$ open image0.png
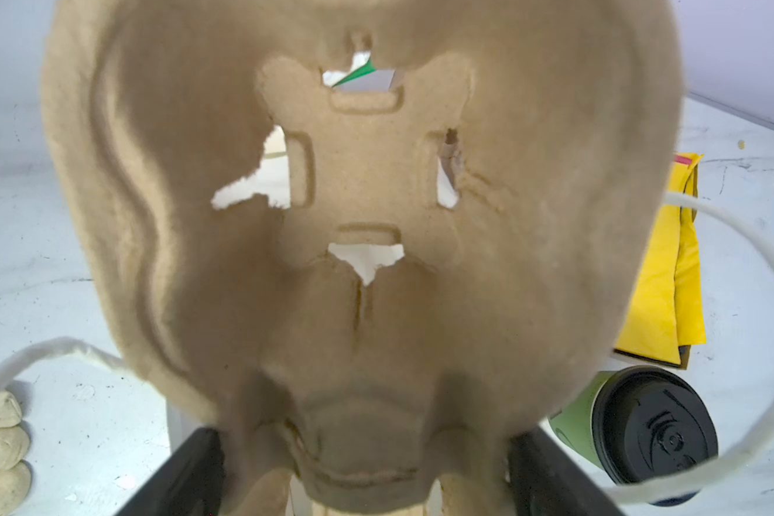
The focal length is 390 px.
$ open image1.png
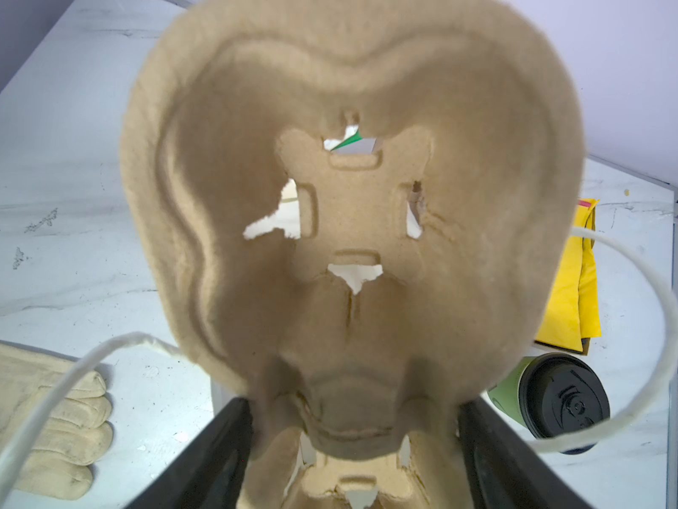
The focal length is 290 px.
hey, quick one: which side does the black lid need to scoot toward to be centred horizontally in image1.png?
left
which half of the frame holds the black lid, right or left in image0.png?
right
